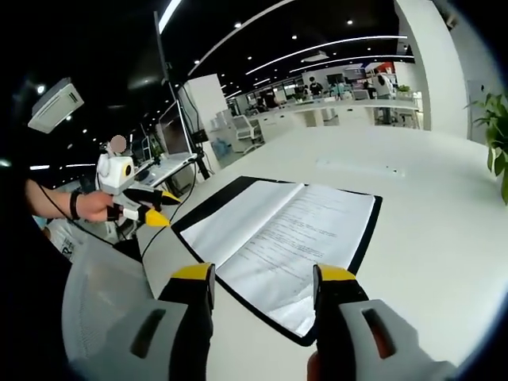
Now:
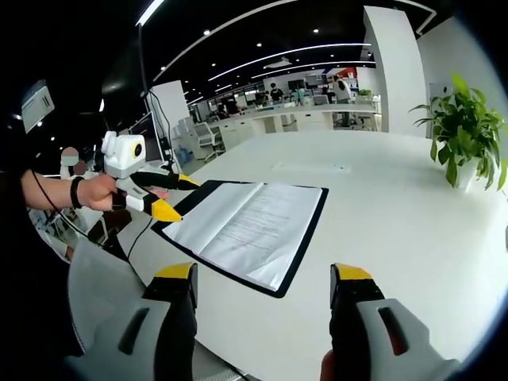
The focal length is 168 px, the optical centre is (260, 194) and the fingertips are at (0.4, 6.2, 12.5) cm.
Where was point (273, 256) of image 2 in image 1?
[307, 291]
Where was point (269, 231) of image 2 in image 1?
[307, 252]
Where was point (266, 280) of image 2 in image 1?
[293, 324]
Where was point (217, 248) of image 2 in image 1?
[238, 268]
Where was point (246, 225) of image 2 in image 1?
[278, 240]
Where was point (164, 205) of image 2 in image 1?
[156, 214]
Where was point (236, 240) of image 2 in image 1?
[263, 260]
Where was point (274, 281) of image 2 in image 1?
[302, 326]
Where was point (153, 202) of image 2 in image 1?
[146, 212]
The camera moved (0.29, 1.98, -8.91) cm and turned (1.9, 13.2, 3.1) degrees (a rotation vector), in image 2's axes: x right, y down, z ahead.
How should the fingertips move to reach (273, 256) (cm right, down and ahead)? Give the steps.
Match in image 1: (307, 291)
Lens distortion: too large to triangulate
Depth ≈ 28.0 cm
Right of the camera ≈ 2.2 cm
Down from the camera ≈ 11.0 cm
From the fingertips = (right, down, depth) - fingertips = (2.2, 11.0, 28.0) - (0.4, 6.2, 12.5) = (1.8, 4.8, 15.5) cm
Between the fingers? no
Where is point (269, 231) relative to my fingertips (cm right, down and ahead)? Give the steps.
Match in image 1: (307, 252)
Lens distortion: too large to triangulate
Depth ≈ 34.2 cm
Right of the camera ≈ 1.8 cm
Down from the camera ≈ 7.7 cm
From the fingertips = (right, down, depth) - fingertips = (1.8, 7.7, 34.2) - (0.4, 6.2, 12.5) = (1.4, 1.5, 21.7) cm
Between the fingers? no
